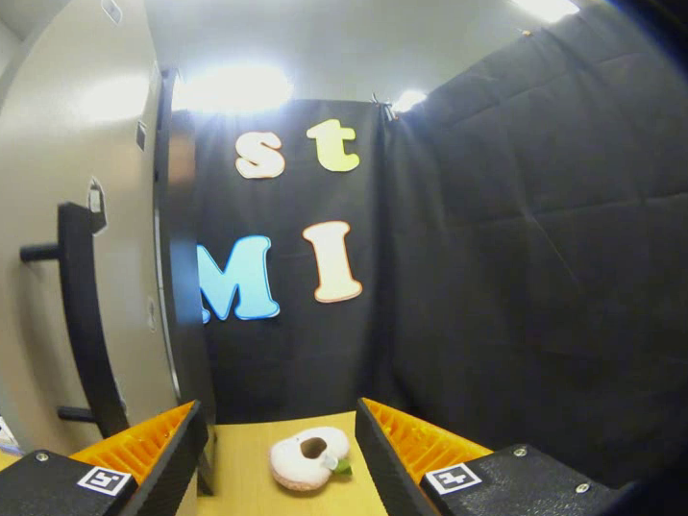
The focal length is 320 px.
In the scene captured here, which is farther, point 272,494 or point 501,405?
point 501,405

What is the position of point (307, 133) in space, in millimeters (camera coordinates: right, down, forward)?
(-130, -600, 1198)

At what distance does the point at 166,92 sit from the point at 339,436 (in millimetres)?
846

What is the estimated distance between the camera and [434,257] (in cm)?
95.6

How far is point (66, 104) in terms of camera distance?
0.403 ft

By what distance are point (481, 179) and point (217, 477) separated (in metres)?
1.11

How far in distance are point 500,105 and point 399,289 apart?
790 mm

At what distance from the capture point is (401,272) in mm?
1057

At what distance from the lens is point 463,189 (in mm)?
887

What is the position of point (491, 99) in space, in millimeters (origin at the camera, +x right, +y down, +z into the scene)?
(512, -571, 784)

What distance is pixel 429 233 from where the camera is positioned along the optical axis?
986 mm

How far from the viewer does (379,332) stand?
3.394 ft

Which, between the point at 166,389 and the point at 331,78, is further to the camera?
the point at 331,78

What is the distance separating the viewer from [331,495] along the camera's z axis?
1.447ft

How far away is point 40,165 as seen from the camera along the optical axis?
0.11 meters

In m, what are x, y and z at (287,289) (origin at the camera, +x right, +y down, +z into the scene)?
(-0.184, 0.119, 0.996)

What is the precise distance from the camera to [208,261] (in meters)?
0.94

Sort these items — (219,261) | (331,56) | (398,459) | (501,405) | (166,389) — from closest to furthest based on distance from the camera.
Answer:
(398,459) → (166,389) → (501,405) → (219,261) → (331,56)

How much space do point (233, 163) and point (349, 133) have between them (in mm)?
525

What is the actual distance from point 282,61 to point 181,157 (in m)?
1.35

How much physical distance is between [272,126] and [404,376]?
121.2 cm

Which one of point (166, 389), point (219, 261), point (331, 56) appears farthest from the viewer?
point (331, 56)

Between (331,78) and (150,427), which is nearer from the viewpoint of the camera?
(150,427)
